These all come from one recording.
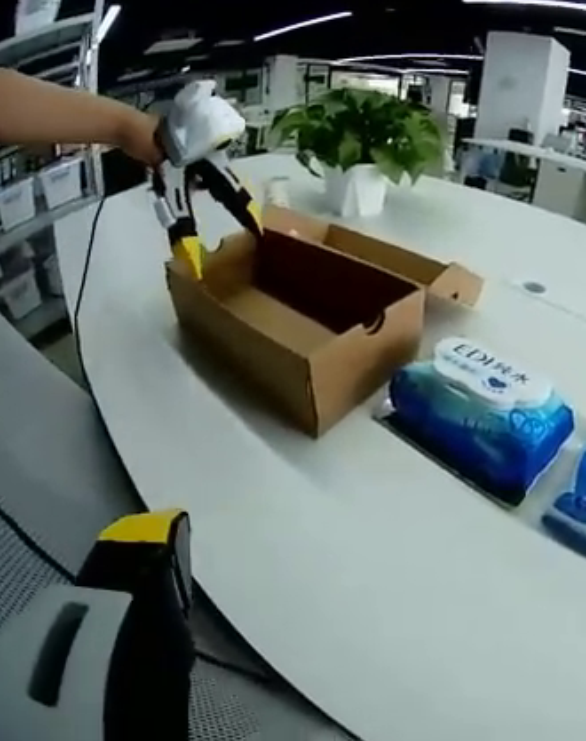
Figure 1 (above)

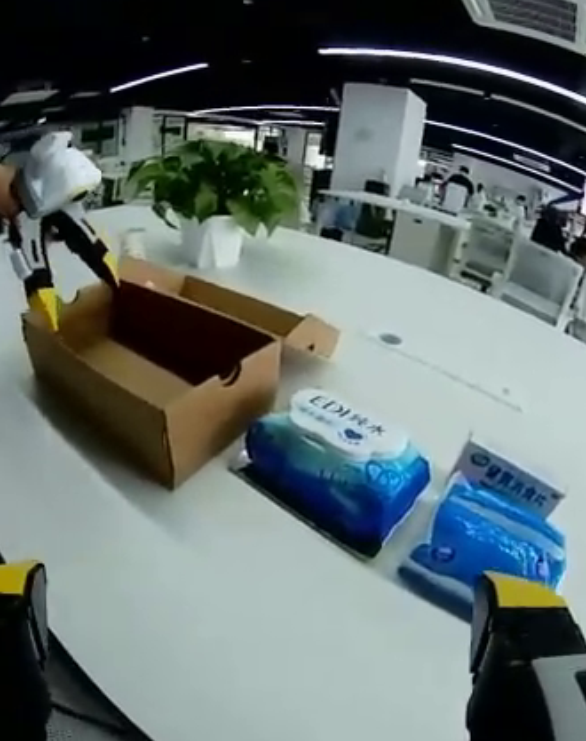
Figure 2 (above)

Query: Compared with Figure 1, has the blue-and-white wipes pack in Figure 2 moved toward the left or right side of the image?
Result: Left
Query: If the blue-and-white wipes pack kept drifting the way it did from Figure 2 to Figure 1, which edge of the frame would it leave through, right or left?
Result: Right
